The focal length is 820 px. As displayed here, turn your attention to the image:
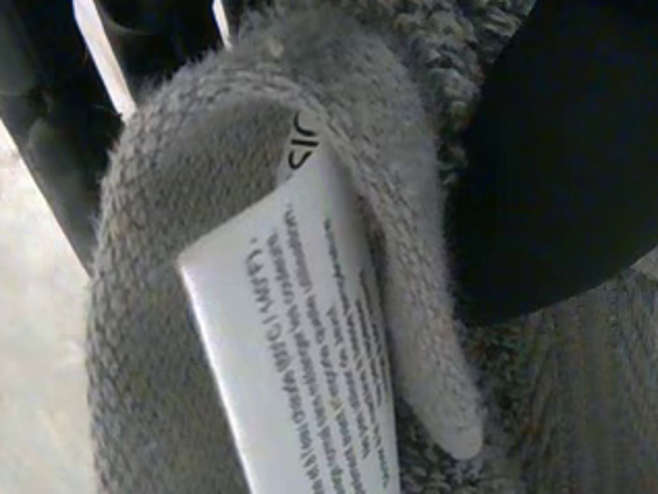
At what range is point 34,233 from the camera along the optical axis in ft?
2.651

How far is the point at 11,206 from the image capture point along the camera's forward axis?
0.815m

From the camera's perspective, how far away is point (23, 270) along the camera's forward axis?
79.3 centimetres

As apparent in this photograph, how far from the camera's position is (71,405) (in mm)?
752

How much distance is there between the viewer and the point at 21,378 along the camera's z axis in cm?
75.6

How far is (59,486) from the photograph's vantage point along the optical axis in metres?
0.724

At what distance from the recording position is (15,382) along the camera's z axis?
75.4 cm

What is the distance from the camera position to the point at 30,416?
744mm
